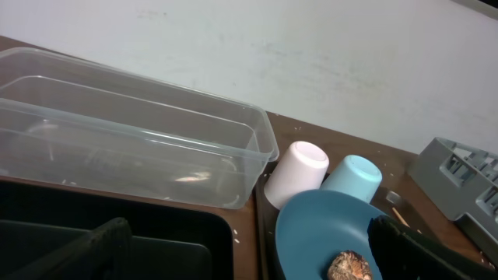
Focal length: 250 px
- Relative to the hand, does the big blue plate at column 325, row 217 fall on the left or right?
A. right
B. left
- A. right
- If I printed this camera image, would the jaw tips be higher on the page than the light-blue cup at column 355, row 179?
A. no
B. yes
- A. no
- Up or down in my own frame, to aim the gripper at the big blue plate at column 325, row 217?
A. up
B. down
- B. down
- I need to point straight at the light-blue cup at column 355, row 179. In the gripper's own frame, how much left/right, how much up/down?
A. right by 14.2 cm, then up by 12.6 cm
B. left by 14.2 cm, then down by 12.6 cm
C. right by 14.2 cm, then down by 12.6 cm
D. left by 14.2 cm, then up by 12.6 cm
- C. right by 14.2 cm, then down by 12.6 cm
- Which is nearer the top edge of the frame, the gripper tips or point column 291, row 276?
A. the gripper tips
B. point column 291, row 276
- A. the gripper tips
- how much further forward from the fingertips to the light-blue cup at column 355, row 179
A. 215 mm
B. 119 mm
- A. 215 mm
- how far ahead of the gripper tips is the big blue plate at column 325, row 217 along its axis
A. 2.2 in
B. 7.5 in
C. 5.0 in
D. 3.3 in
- B. 7.5 in
